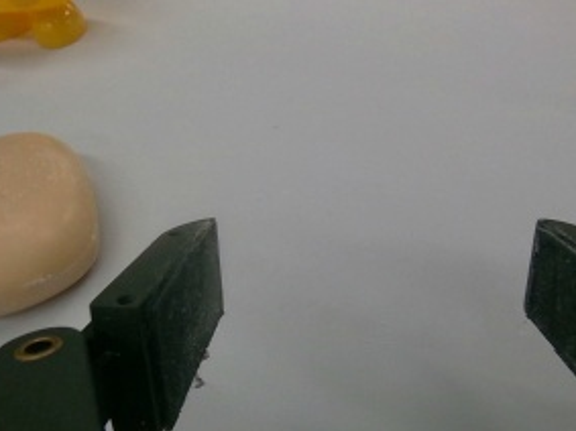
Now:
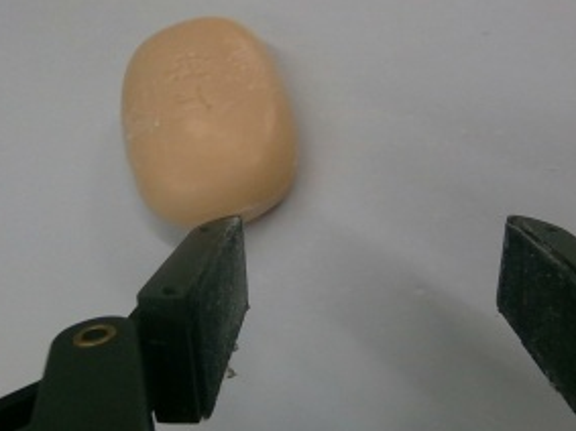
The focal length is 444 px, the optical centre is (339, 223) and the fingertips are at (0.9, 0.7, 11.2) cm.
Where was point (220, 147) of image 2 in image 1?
[10, 227]
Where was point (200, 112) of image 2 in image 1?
out of view
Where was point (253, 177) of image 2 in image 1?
[45, 251]
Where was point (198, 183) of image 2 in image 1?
out of view
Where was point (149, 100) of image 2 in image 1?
out of view
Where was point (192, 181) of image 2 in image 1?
out of view
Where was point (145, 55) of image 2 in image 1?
out of view
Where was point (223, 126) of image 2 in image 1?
[16, 210]
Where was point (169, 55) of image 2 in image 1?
out of view
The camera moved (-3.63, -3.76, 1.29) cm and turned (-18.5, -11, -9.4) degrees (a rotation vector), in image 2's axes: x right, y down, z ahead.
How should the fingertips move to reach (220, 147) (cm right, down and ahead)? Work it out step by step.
In image 1: (10, 227)
Lens distortion: small
Without the rotation = (10, 227) rotated by (18.5, 11, 9.4) degrees = (125, 41)
Parallax in y = 41 - 147 = -106 px
Pixels from centre = 41 - 223 = -182 px
Depth = (focal length · move down - pixels from centre · move ahead) / parallax = (444 · (-3.76) - (-182) · 1.29) / (-106) = (-1669.44 - (-234.78)) / (-106) = -1434.66 / (-106) = 13.5 cm
Right of the camera = (x - centre x) · depth / focal length = (220 - 339) · 13.5 / 444 = -3.6 cm
Down from the camera = (y - centre y) · depth / focal length = (147 - 223) · 13.5 / 444 = -2.3 cm
Offset = (right, down, depth) - fingertips = (-3.6, -2.3, 13.5) - (0.9, 0.7, 11.2) = (-4.5, -3.0, 2.3) cm
Between the fingers? no
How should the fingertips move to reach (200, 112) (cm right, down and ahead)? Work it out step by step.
In image 1: out of view, so can't triangulate
Estimated depth ≈ 14.3 cm
Right of the camera = (x - centre x) · depth / focal length = (200 - 339) · 14.3 / 444 = -4.5 cm
Down from the camera = (y - centre y) · depth / focal length = (112 - 223) · 14.3 / 444 = -3.6 cm
Offset = (right, down, depth) - fingertips = (-4.5, -3.6, 14.3) - (0.9, 0.7, 11.2) = (-5.4, -4.3, 3.1) cm
Between the fingers? no
